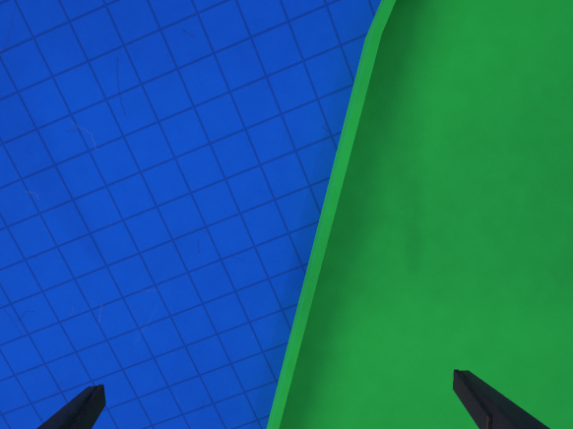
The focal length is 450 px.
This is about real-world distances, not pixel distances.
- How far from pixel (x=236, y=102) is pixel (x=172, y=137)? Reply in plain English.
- Somewhere around 2.2 centimetres.
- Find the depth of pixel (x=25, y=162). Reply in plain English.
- That's 13.9 centimetres.
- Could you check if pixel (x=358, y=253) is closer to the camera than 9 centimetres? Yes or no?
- No
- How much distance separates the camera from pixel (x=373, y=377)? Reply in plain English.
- Maybe 15.1 centimetres.
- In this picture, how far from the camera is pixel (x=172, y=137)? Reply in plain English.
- I'd say 13.7 centimetres.
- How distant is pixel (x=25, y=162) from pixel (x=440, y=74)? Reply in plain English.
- Best guess: 12.8 centimetres.
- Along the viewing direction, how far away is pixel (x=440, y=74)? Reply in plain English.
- Approximately 13.0 centimetres.
